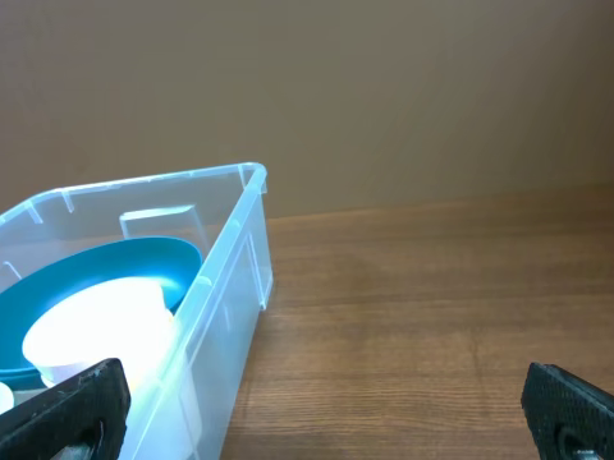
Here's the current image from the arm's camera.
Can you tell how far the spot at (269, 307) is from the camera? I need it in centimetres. 44.6 centimetres
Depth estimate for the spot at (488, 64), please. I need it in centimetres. 51.4 centimetres
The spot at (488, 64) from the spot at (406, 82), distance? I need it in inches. 4.2 inches
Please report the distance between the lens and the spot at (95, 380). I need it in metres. 0.085 metres
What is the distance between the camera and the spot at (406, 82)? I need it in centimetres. 53.8 centimetres
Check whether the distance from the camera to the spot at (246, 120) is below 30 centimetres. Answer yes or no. no
